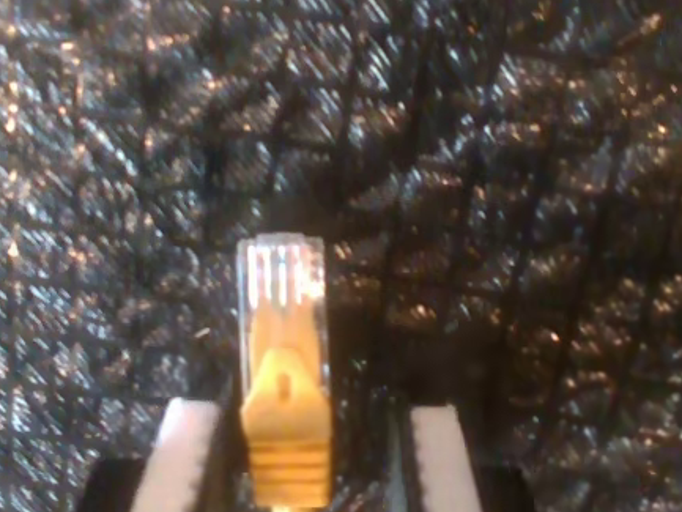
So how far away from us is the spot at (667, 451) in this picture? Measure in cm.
14 centimetres or so.
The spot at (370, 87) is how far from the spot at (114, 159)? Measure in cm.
I'd say 4 centimetres.
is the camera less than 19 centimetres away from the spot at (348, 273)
yep
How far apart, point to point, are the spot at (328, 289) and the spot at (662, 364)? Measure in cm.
Somewhere around 5 centimetres.
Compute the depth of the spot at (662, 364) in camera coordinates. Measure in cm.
That's 14 centimetres.
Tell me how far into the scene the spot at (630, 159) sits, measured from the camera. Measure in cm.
12 centimetres.
